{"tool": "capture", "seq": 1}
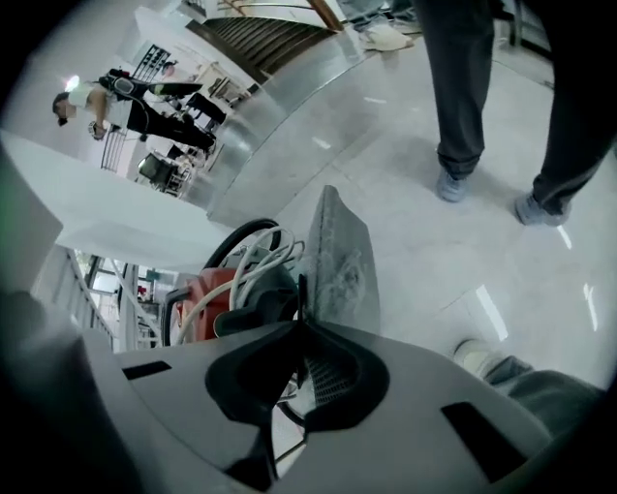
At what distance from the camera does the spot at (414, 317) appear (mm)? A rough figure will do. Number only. 331
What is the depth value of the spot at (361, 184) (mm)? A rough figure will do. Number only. 525
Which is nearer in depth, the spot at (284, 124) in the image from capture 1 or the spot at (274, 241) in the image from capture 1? spot at (284, 124) in the image from capture 1
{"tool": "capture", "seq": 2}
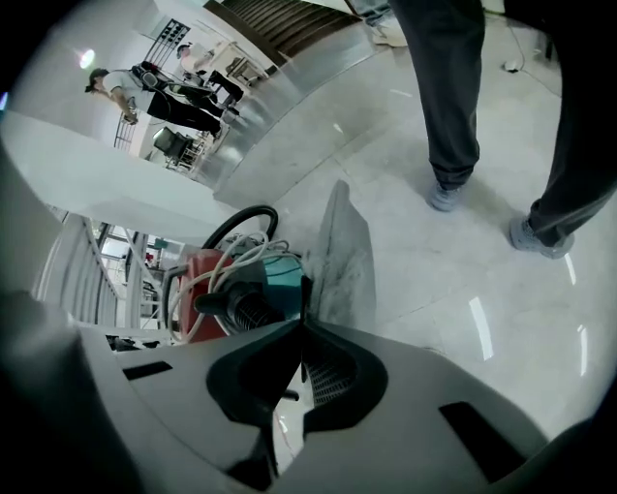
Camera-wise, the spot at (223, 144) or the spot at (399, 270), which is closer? spot at (399, 270)
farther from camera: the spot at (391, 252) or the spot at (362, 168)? spot at (362, 168)
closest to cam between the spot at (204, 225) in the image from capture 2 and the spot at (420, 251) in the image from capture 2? spot at (420, 251) in the image from capture 2
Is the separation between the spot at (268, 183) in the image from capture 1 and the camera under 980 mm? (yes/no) Yes.
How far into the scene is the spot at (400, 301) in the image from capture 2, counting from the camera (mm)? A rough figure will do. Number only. 368
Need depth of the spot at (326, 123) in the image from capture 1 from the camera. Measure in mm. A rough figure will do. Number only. 499
